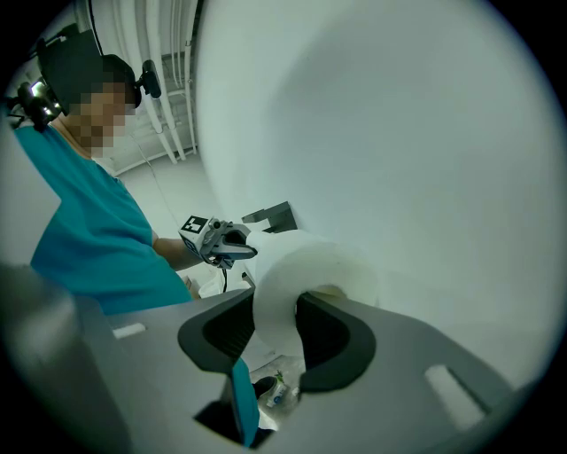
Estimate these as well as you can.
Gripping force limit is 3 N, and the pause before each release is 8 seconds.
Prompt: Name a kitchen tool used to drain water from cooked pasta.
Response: A colander

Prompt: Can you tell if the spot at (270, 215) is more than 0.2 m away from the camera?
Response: Yes

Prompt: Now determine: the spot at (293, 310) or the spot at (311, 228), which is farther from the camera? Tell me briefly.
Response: Looks like the spot at (311, 228).

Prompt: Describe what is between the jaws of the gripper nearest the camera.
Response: A white, rounded, roll-like object is between the jaws.

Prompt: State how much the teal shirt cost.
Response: I can't tell the shirt's price from the photo.

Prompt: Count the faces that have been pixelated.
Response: One

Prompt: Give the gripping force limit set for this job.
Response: 3 N

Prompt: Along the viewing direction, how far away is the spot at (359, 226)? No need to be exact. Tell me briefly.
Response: About 0.19 m from the camera.

